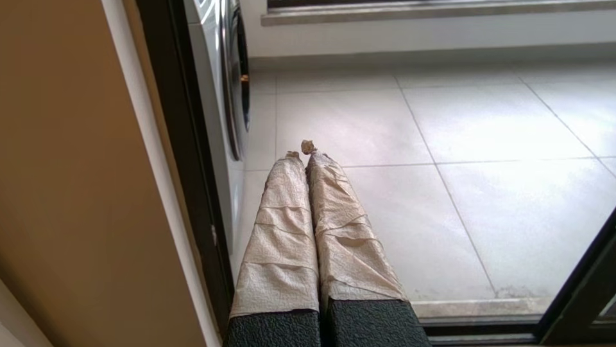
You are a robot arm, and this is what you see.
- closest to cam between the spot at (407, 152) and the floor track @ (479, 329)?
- The floor track @ (479, 329).
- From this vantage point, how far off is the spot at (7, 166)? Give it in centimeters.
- 46.4 centimeters.
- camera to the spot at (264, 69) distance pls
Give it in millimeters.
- 2114 millimeters.
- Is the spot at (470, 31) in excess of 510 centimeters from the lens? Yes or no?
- No.
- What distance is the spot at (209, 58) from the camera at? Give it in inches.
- 32.7 inches.
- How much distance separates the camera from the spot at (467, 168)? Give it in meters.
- 1.574 meters.
